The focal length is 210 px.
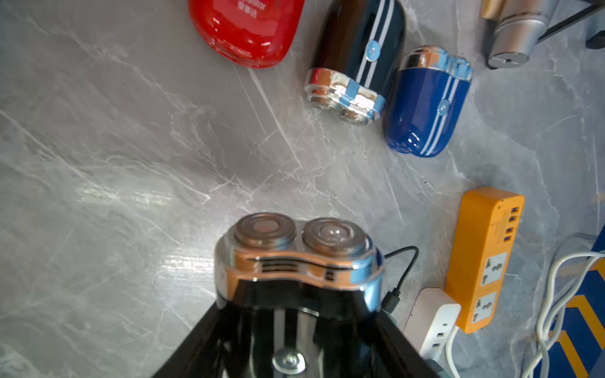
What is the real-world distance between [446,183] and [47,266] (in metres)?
0.32

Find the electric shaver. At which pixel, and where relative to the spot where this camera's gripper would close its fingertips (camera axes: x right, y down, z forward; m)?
(297, 261), offset (0.000, -0.031, -0.036)

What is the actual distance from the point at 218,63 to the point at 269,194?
0.09 metres

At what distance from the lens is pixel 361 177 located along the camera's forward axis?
7.22 inches

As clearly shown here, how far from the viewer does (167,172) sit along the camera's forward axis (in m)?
0.13

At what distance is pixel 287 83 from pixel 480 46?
18.6 cm

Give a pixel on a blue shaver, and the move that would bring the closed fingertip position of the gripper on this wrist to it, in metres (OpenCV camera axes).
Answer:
(425, 105), offset (0.092, -0.104, 0.055)

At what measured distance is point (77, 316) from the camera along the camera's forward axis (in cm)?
13.7

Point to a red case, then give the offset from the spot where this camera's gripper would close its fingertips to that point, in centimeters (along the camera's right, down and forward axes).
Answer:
(246, 29), offset (-2.4, -12.2, 0.8)

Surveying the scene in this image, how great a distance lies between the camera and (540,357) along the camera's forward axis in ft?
1.32

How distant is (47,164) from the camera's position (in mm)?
114

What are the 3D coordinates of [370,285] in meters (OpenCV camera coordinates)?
(0.022, 0.027, 0.061)

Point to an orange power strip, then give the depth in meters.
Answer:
(485,259), 0.223 meters

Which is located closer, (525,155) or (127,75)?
(127,75)

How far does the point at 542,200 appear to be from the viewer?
292 millimetres

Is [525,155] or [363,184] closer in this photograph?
[363,184]

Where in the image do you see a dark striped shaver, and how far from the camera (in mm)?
(357, 61), 123 mm

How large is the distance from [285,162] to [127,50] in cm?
10.7

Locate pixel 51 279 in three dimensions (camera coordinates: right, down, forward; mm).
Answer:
(-147, 53, 128)

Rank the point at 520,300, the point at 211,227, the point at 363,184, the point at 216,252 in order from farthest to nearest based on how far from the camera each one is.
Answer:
the point at 520,300, the point at 363,184, the point at 211,227, the point at 216,252

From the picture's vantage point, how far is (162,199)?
0.448 ft

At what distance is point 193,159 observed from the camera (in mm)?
137
